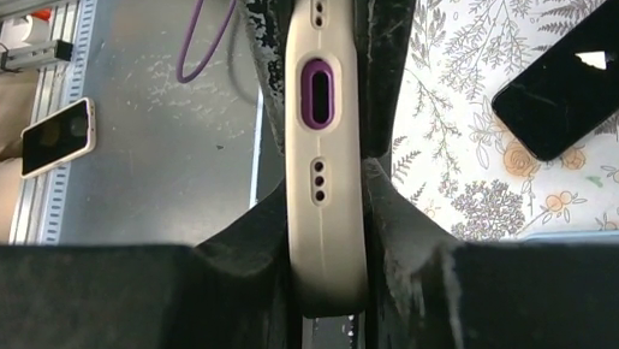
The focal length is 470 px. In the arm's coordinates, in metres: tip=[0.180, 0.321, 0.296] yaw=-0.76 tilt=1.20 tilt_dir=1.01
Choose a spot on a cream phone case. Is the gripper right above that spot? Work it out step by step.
Cream phone case: at (328, 261)
Spot straight below the gripper: (492, 211)
Offset right in the picture ≈ 0.031 m, after correcting for the viewing angle (in raw pixels, the point is left of the landing spot)
Offset up in the picture ≈ -0.026 m
Picture right, in the arm's axes = (cos(yaw), sin(yaw)) = (cos(-0.76), sin(-0.76)) = (0.725, -0.689)
Picture up, in the arm's axes = (-sin(yaw), cos(yaw)) = (0.689, 0.725)
Move = offset right · picture right + offset up · picture up = 0.031 · (0.725, -0.689) + (-0.026) · (0.689, 0.725) = (0.005, -0.040) m
New position = tip + move = (0.180, 0.321) + (0.005, -0.040) = (0.185, 0.281) m
Length of the move = √(0.005² + (-0.040)²) = 0.040 m
Lined up (within 0.02 m)? 0.040 ≥ 0.02, so no
